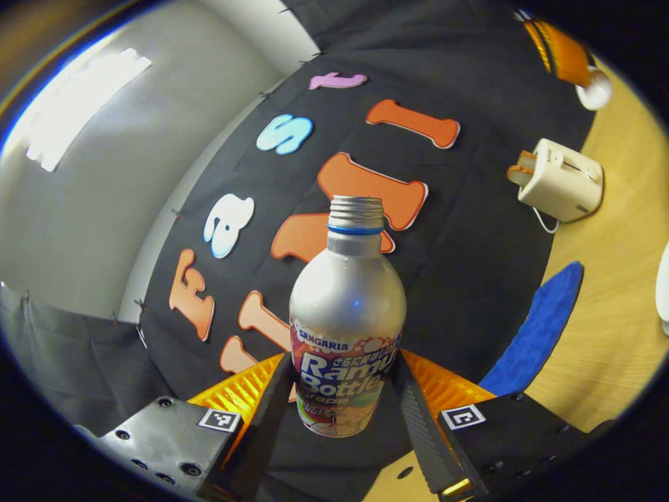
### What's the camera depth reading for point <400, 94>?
The depth at point <400, 94> is 23.7 inches.

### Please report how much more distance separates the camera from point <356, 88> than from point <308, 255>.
How much farther point <356, 88> is than point <308, 255> from the camera: 5.0 inches.

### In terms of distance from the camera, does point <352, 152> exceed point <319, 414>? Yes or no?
yes

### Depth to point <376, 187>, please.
Point <376, 187> has a depth from the camera of 22.7 inches.

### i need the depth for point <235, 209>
From where the picture was taken, point <235, 209> is about 27.1 inches away.

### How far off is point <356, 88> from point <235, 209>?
The segment joining point <235, 209> and point <356, 88> has a length of 26.3 inches.

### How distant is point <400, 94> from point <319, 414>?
Going straight from point <319, 414> to point <400, 94> covers 35.0 inches.

